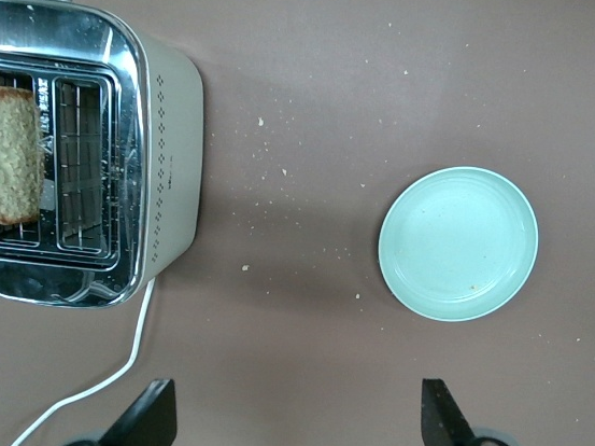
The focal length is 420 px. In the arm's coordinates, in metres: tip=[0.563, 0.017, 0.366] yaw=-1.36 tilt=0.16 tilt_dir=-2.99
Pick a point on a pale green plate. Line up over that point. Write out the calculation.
Pale green plate: at (459, 242)
Spot straight below the gripper: (320, 205)
Error right in the picture ≈ 0.176 m
Error up in the picture ≈ -0.050 m
Picture right, in the arm's axes = (cos(yaw), sin(yaw)) = (cos(-1.36), sin(-1.36)) = (0.209, -0.978)
Picture up, in the arm's axes = (-sin(yaw), cos(yaw)) = (0.978, 0.209)
Move = error right × picture right + error up × picture up = 0.176 × (0.209, -0.978) + (-0.050) × (0.978, 0.209) = (-0.012, -0.183) m
Target = tip + move = (0.563, 0.017) + (-0.012, -0.183) = (0.551, -0.166) m
Distance to move = √((-0.012)² + (-0.183)²) = 0.183 m
Already lined up (within 0.02 m)? 0.183 ≥ 0.02, so no
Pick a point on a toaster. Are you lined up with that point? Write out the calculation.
Toaster: at (163, 140)
Spot straight below the gripper: (320, 205)
Error right in the picture ≈ -0.133 m
Error up in the picture ≈ 0.089 m
Picture right, in the arm's axes = (cos(yaw), sin(yaw)) = (cos(-1.36), sin(-1.36)) = (0.209, -0.978)
Picture up, in the arm's axes = (-sin(yaw), cos(yaw)) = (0.978, 0.209)
Move = error right × picture right + error up × picture up = -0.133 × (0.209, -0.978) + 0.089 × (0.978, 0.209) = (0.059, 0.149) m
Target = tip + move = (0.563, 0.017) + (0.059, 0.149) = (0.622, 0.166) m
Distance to move = √(0.059² + 0.149²) = 0.160 m
Lined up (within 0.02 m)? 0.160 ≥ 0.02, so no
